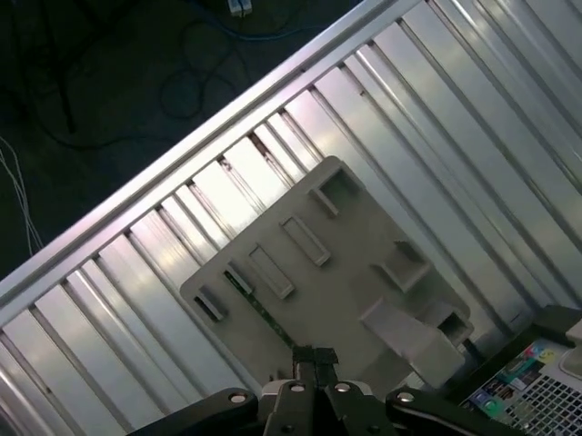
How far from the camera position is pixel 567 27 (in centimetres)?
37.7

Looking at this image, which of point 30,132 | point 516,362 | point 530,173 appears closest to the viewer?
point 516,362

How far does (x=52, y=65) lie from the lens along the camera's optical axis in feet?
3.868

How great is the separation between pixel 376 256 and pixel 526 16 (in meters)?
0.303

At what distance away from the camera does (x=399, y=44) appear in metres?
0.376

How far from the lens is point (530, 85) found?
1.238 ft

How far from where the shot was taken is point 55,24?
1.171 meters

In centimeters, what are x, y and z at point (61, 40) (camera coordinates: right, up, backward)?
(-75.0, 60.2, -117.0)

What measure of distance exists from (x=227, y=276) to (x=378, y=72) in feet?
0.852

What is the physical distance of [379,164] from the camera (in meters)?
0.372

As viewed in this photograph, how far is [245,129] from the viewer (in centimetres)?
36.8

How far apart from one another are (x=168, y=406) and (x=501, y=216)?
39.0cm

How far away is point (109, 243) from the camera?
14.28 inches

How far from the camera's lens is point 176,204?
36.5cm

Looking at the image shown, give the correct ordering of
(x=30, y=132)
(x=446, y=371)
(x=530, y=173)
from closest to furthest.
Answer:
(x=446, y=371) → (x=530, y=173) → (x=30, y=132)

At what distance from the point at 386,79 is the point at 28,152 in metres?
1.254

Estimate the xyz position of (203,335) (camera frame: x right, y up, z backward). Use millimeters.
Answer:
(-86, -112, -359)

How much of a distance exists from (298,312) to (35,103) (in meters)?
1.273

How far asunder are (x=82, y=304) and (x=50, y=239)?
993 mm

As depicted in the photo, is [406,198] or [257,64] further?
[257,64]

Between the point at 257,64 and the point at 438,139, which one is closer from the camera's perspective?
the point at 438,139

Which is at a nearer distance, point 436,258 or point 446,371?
point 446,371

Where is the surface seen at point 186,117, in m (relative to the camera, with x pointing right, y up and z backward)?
(-0.339, 0.350, -1.188)
